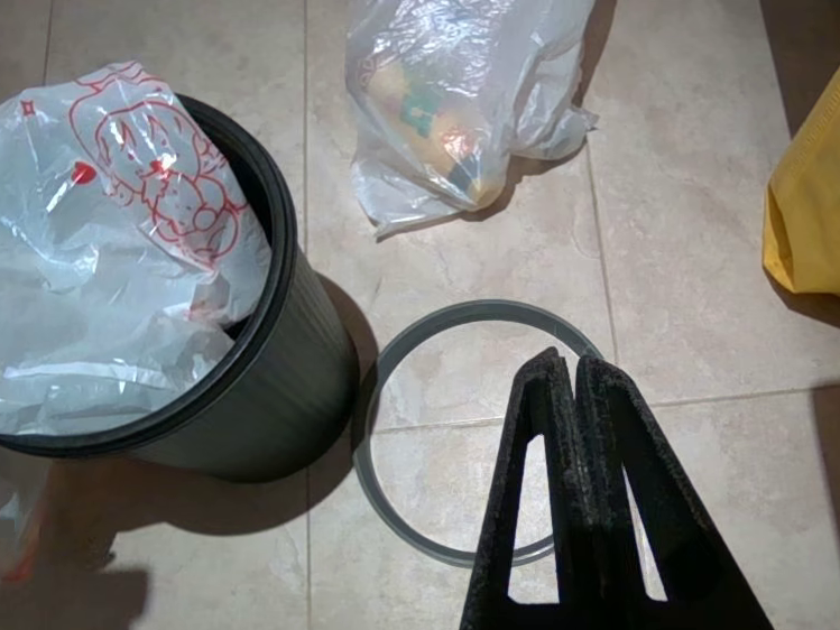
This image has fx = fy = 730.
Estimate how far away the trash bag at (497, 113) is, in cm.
72.4
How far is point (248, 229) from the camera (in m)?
0.459
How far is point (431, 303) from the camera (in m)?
0.714
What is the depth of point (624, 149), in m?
0.745
